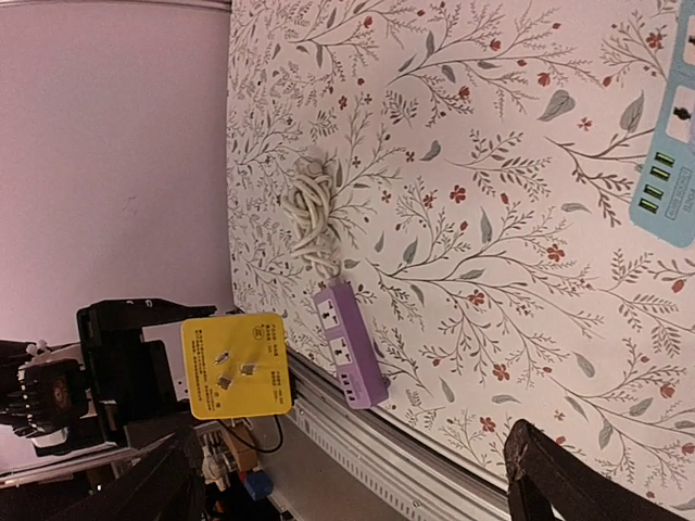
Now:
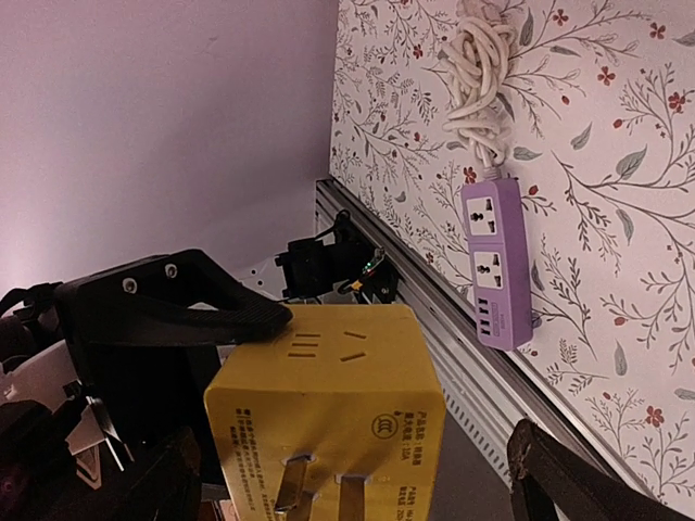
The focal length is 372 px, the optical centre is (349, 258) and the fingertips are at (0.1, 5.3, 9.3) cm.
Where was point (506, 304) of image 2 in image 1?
[357, 372]
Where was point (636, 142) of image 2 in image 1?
[411, 236]
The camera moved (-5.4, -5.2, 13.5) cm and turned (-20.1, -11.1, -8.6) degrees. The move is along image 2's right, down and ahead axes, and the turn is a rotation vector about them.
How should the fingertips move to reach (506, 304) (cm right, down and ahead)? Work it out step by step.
In image 1: (357, 372)
Lens distortion: too large to triangulate
Depth by eye ~ 31.0 cm
Right of the camera ~ 14.0 cm
Down from the camera ~ 4.1 cm
From the fingertips = (right, down, depth) - fingertips = (14.0, 4.1, 31.0) - (0.1, 5.3, 9.3) = (13.9, -1.2, 21.7) cm
Between the fingers? no
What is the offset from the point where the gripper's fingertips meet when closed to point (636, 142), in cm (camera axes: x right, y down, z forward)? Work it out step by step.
In image 1: (411, 236)
Lens distortion: too large to triangulate
Depth by eye ~ 19.5 cm
Right of the camera ~ 19.9 cm
Down from the camera ~ -8.0 cm
From the fingertips = (right, down, depth) - fingertips = (19.9, -8.0, 19.5) - (0.1, 5.3, 9.3) = (19.8, -13.3, 10.2) cm
Between the fingers? no
